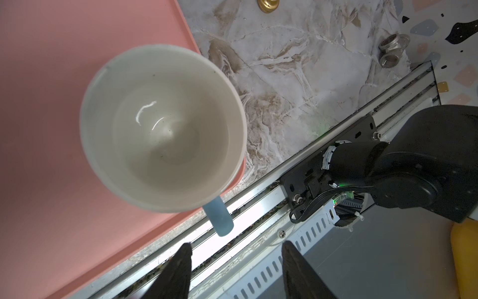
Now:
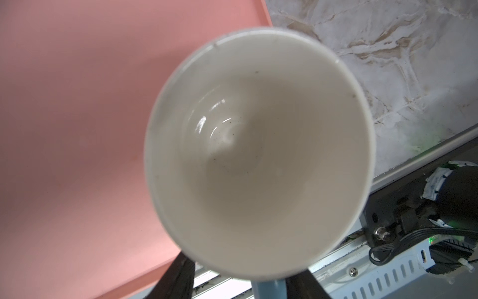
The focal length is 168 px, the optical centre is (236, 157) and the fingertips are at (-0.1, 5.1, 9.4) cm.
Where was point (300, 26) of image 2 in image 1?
[220, 42]
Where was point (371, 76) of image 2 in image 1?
[277, 81]
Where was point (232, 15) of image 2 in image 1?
[160, 30]
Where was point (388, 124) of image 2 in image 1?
[293, 117]
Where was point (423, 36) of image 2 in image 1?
[309, 54]
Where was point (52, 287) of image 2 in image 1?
out of view
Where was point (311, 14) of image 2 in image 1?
[227, 34]
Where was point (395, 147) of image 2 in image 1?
[301, 133]
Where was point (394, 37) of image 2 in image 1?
[289, 54]
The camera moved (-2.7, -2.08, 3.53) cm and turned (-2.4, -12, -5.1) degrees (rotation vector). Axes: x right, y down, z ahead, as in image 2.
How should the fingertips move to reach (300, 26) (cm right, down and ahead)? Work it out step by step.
In image 1: (220, 42)
Lens distortion: small
Corrected for the turn = (220, 42) rotated by (2.4, 12, 5.1) degrees = (266, 31)
Parallax in x = 266 - 300 = -34 px
Pixels from centre = 266 - 236 = 30 px
Depth = (focal length * move right - pixels from centre * move ahead) / parallax = (168 * (-2.7) - 30 * 3.53) / (-34) = (-453.6 - 105.9) / (-34) = -559.5 / (-34) = 16.5 cm
Right of the camera ≈ 6.4 cm
Down from the camera ≈ -12.1 cm
Offset = (right, down, depth) - fingertips = (6.4, -12.1, 16.5) - (-0.1, 5.1, 9.4) = (6.5, -17.2, 7.1) cm
Would closing now pinch that exact spot? no
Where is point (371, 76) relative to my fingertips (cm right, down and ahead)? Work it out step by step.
In image 1: (277, 81)
Lens distortion: small
Corrected for the turn = (277, 81) rotated by (2.4, 12, 5.1) degrees = (326, 72)
Parallax in x = 326 - 371 = -45 px
Pixels from centre = 326 - 236 = 90 px
Depth = (focal length * move right - pixels from centre * move ahead) / parallax = (168 * (-2.7) - 90 * 3.53) / (-45) = (-453.6 - 317.7) / (-45) = -771.3 / (-45) = 17.1 cm
Right of the camera ≈ 13.8 cm
Down from the camera ≈ -7.8 cm
Offset = (right, down, depth) - fingertips = (13.8, -7.8, 17.1) - (-0.1, 5.1, 9.4) = (13.9, -12.9, 7.7) cm
Would closing now pinch that exact spot? no
